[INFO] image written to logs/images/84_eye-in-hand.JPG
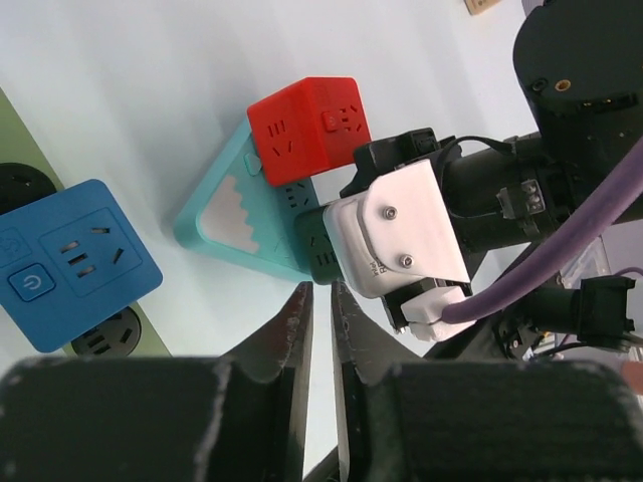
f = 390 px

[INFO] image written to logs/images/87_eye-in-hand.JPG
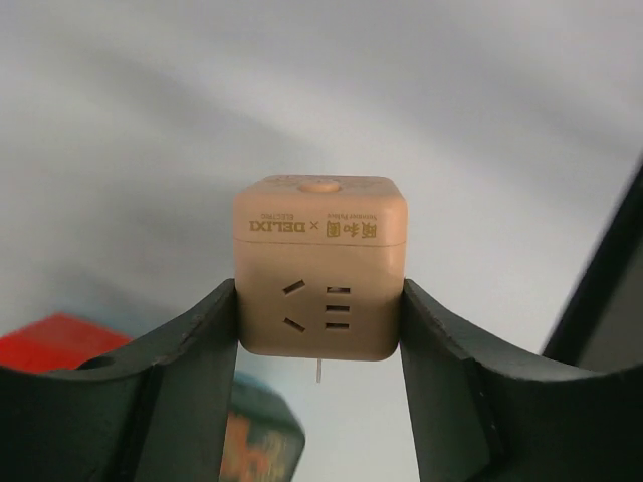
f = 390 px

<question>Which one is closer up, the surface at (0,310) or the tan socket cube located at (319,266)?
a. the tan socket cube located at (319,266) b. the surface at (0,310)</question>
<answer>a</answer>
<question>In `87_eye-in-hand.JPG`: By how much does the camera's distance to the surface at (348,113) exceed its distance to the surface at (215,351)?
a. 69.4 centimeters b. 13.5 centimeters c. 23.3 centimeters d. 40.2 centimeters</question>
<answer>b</answer>
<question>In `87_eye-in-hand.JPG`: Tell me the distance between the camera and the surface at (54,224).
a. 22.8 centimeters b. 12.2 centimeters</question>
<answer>a</answer>
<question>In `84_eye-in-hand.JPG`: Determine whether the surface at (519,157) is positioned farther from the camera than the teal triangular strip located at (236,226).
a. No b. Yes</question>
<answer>a</answer>
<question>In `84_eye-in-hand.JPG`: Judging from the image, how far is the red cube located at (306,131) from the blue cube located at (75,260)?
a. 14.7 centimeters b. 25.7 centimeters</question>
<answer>a</answer>
